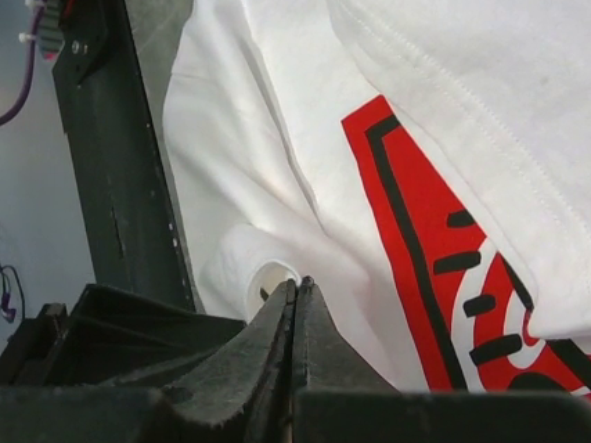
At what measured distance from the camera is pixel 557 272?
0.172 metres

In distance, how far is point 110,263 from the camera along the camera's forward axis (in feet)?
1.369

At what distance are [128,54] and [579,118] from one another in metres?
0.318

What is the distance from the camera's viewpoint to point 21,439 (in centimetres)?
3.2

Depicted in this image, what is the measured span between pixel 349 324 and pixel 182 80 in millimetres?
185

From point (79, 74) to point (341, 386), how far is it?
0.426 metres

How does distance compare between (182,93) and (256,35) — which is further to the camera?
(182,93)

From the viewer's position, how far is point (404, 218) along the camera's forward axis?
22.2cm

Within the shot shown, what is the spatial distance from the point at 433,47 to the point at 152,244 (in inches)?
9.44

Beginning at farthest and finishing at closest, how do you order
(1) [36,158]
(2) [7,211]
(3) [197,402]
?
1. (2) [7,211]
2. (1) [36,158]
3. (3) [197,402]

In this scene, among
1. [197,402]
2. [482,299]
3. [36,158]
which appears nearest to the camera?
[197,402]

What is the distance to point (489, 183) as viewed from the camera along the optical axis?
0.191 m

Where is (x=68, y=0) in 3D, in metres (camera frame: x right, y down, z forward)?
(-0.182, -0.177, 0.443)

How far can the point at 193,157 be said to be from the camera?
31.8 cm

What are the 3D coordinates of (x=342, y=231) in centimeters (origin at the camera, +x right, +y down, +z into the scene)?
(2.1, 0.5, 24.6)

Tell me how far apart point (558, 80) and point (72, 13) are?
0.399 meters

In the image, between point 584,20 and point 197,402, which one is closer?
point 197,402

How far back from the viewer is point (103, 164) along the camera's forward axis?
1.381ft

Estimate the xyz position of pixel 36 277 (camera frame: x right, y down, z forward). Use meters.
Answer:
(-0.255, 0.055, 0.544)

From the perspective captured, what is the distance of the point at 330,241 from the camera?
0.799 feet

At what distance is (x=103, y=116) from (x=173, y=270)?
0.146 m

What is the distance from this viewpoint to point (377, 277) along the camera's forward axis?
0.232 meters

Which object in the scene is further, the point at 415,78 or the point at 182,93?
the point at 182,93
